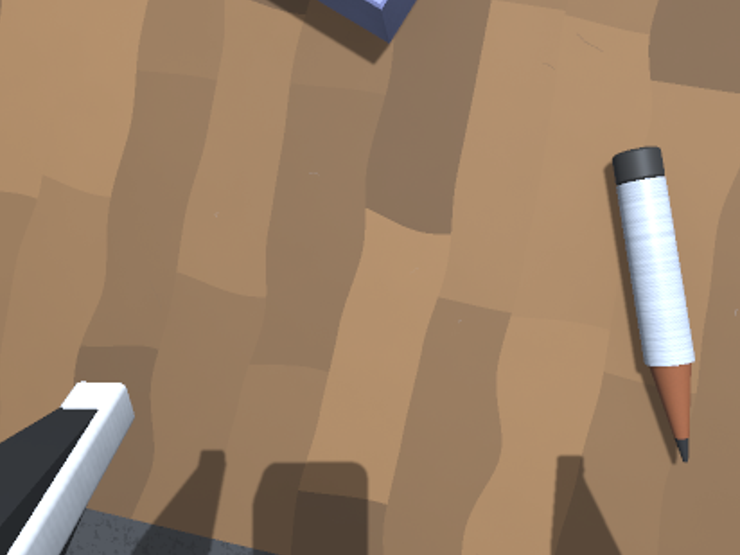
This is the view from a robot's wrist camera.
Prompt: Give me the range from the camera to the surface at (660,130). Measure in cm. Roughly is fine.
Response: approx. 21 centimetres

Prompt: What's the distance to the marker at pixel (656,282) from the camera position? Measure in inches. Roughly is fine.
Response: approx. 8 inches

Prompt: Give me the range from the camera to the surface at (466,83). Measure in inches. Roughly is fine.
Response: approx. 9 inches

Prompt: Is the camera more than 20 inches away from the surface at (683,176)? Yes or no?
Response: no

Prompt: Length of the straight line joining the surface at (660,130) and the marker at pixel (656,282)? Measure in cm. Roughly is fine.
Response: approx. 6 centimetres

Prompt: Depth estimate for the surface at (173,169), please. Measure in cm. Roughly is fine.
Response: approx. 23 centimetres

